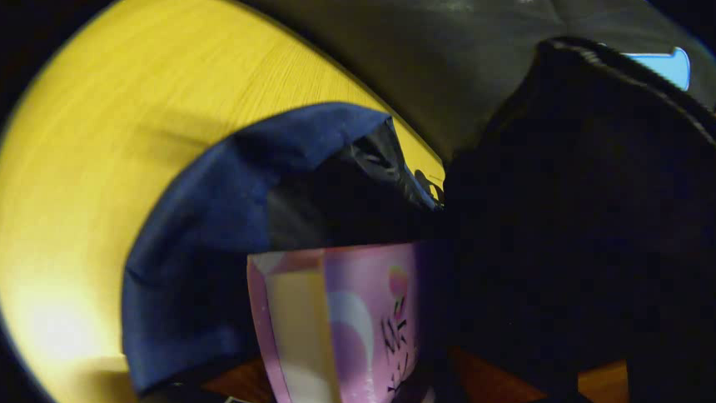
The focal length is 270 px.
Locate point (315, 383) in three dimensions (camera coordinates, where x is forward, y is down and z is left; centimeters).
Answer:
(4.6, 4.6, 1.1)

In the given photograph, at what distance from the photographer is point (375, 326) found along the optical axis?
2.31 inches

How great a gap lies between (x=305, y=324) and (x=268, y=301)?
1.0 cm

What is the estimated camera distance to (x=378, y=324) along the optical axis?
0.060 meters

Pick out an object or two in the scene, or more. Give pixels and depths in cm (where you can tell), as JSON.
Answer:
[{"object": "blue schoolbag", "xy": [197, 266]}, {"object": "yellow table", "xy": [122, 141]}, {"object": "pink-covered book", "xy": [347, 365], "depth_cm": 4.7}]

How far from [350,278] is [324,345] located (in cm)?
1.7

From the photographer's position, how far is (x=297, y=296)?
4.8 centimetres

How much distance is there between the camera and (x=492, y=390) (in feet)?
0.182

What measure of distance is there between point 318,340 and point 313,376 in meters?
0.012

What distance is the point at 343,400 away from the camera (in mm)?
44

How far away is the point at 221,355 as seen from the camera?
0.078m

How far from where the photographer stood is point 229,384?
0.198 ft

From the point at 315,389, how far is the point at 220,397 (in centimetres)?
3.9

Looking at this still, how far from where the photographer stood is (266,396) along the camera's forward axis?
0.057 meters

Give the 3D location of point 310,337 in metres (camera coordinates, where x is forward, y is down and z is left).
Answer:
(0.047, 0.031, 0.010)
